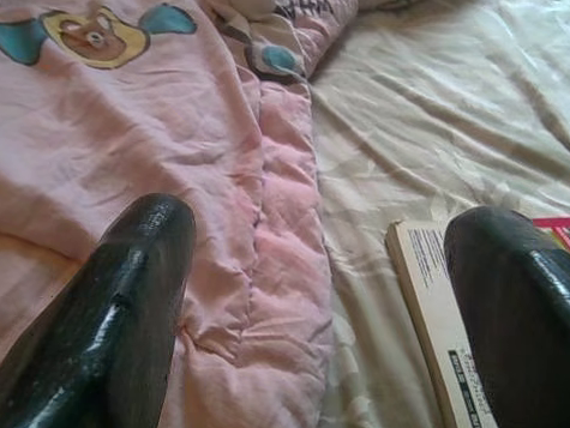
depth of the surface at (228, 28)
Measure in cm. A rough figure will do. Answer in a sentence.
The camera is separated from the surface at (228, 28) by 41 cm.
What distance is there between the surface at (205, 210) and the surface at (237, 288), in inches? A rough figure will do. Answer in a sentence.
In the real scene, the surface at (205, 210) and the surface at (237, 288) are separated by 2 in, point to point.
